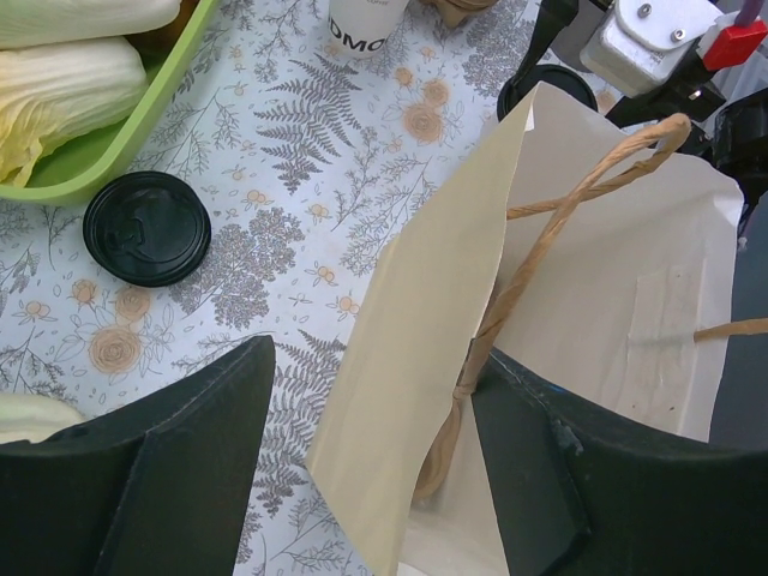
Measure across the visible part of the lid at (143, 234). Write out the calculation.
Actual size ≈ 9.2 cm
Edges: (112, 273), (186, 183)
Apparent size = √((186 - 112)² + (273 - 183)²) = 117 px
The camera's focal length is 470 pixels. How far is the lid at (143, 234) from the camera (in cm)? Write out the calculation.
Distance from the camera = focal length · actual size / apparent size = 470 · 9.2 / 117 = 37.0 cm
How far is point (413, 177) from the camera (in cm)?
48.3
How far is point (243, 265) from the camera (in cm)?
42.5
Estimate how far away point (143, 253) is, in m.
0.379
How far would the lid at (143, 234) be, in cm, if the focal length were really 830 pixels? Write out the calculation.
Distance from the camera = focal length · actual size / apparent size = 830 · 9.2 / 117 = 65.3 cm
